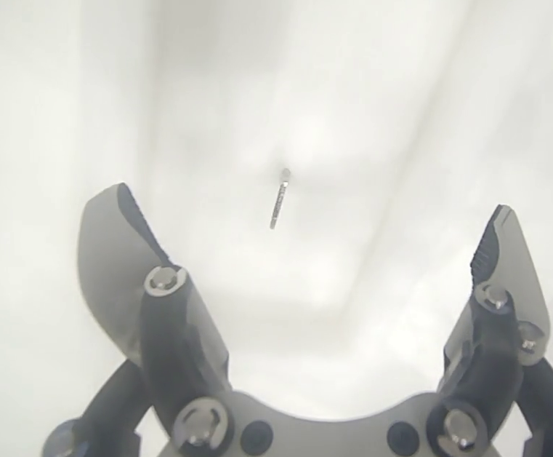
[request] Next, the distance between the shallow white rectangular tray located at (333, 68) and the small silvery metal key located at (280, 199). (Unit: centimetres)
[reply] 7.6 cm
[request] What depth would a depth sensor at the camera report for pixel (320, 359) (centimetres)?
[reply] 28.9 cm
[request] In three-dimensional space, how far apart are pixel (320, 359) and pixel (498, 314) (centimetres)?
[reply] 22.5 cm
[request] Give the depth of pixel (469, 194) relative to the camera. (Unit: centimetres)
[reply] 19.9 cm
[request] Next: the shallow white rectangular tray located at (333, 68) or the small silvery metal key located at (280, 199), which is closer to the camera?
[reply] the shallow white rectangular tray
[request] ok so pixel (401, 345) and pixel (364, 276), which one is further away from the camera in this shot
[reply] pixel (401, 345)
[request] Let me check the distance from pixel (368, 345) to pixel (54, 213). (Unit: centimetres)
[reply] 23.3 cm
